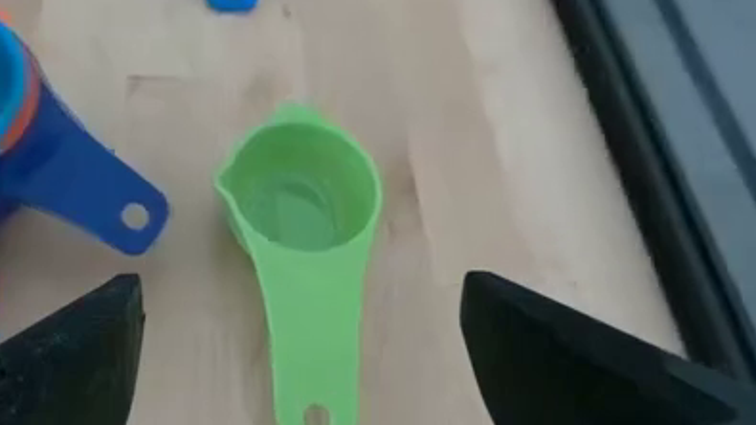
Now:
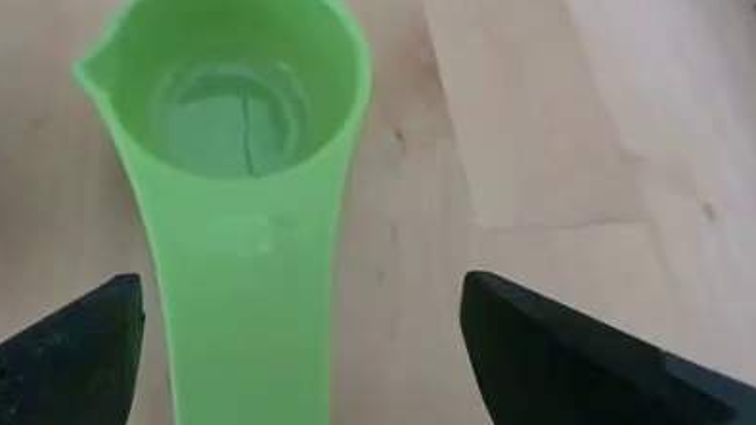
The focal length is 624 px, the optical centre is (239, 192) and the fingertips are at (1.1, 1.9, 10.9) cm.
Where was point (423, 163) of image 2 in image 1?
[405, 245]
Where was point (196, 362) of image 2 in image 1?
[287, 352]
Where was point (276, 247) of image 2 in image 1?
[332, 292]
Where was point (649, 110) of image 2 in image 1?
[542, 222]
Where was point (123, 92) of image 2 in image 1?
[237, 194]
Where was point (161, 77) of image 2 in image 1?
[251, 183]
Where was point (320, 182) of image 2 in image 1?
[354, 256]
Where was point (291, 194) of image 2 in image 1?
[339, 262]
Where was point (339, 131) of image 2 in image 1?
[365, 226]
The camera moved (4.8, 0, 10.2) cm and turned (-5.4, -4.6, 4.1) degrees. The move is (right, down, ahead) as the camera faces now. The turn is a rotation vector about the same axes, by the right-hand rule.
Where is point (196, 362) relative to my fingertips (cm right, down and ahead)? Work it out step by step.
In image 1: (287, 352)
Lens distortion: small
Without the rotation = (287, 352) rotated by (5.4, 4.6, -4.1) degrees = (346, 286)
Shift in x = 346 − 196 = 150 px
Pixels from centre = 346 − 239 = 107 px
Depth = (focal length × move right − pixels from centre × move ahead) ÷ shift = (624 × 4.8 − 107 × 10.2) ÷ 150 = (2995.2 − 1091.4) ÷ 150 = 1903.8 ÷ 150 = 12.7 cm
Right of the camera = (x − centre x) × depth ÷ focal length = (196 − 239) × 12.7 ÷ 624 = -0.9 cm
Down from the camera = (y − centre y) × depth ÷ focal length = (362 − 192) × 12.7 ÷ 624 = 3.5 cm
From the fingertips = (right, down, depth) − fingertips = (-0.9, 3.5, 12.7) − (1.1, 1.9, 10.9) = (-2.0, 1.6, 1.8) cm
Between the fingers? no
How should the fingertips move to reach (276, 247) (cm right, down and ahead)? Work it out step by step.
In image 1: (332, 292)
Lens distortion: small
Without the rotation = (332, 292) rotated by (5.4, 4.6, -4.1) degrees = (388, 225)
Shift in x = 388 − 276 = 112 px
Pixels from centre = 388 − 239 = 149 px
Depth = (focal length × move right − pixels from centre × move ahead) ÷ shift = (624 × 4.8 − 149 × 10.2) ÷ 112 = (2995.2 − 1519.8) ÷ 112 = 1475.4 ÷ 112 = 13.2 cm
Right of the camera = (x − centre x) × depth ÷ focal length = (276 − 239) × 13.2 ÷ 624 = 0.8 cm
Down from the camera = (y − centre y) × depth ÷ focal length = (247 − 192) × 13.2 ÷ 624 = 1.2 cm
From the fingertips = (right, down, depth) − fingertips = (0.8, 1.2, 13.2) − (1.1, 1.9, 10.9) = (-0.3, -0.7, 2.3) cm
Between the fingers? no
